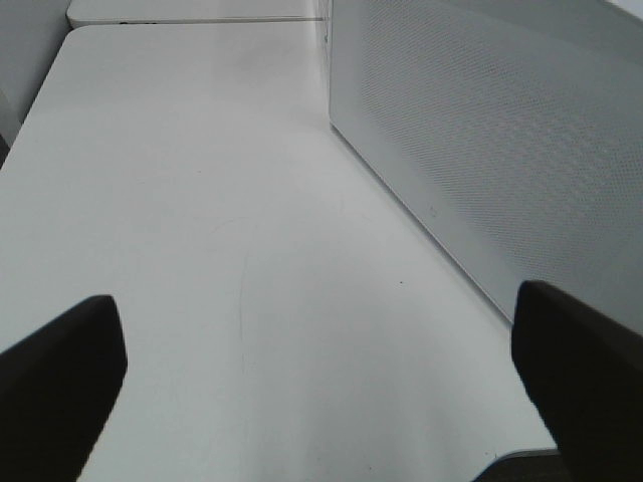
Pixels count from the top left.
Operator: Quick one: the surface at (634, 284) or the surface at (242, 426), which is farther out from the camera?
Robot: The surface at (242, 426)
Operator: In terms of distance from the camera, by what margin does the surface at (45, 174) exceed the surface at (354, 342)?
Robot: 11.9 cm
Operator: what depth is the surface at (26, 136) at
Robot: 53.7 cm
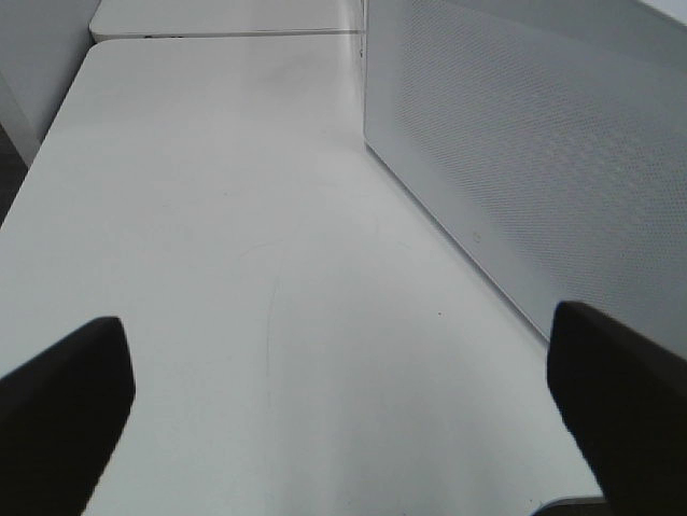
Operator: Quick one: the surface at (191, 85) or the surface at (428, 59), which is farther out from the camera?
Robot: The surface at (191, 85)
Operator: In terms of distance from the camera, by what margin does the surface at (154, 402) exceed the surface at (622, 344)?
Robot: 28.3 cm
Operator: what depth is the surface at (153, 207) at
Robot: 50.1 cm
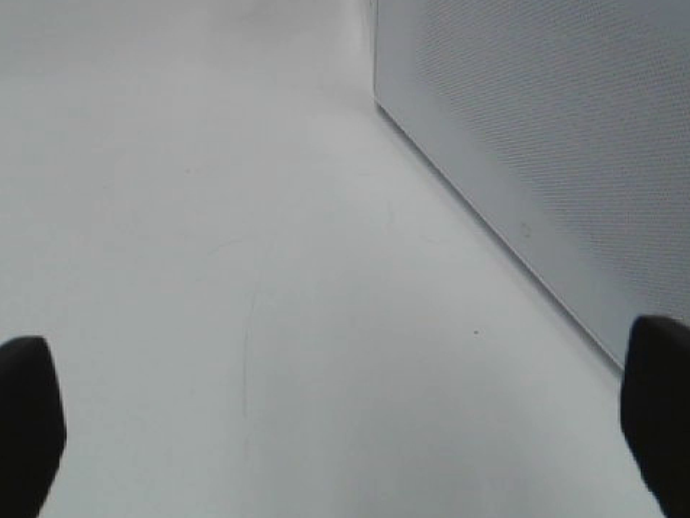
Operator: In terms of distance from the camera, by what margin does the surface at (489, 253) exceed the surface at (215, 449)?
Robot: 7.9 cm
Operator: what depth is the surface at (412, 183) at
Robot: 50.0 cm
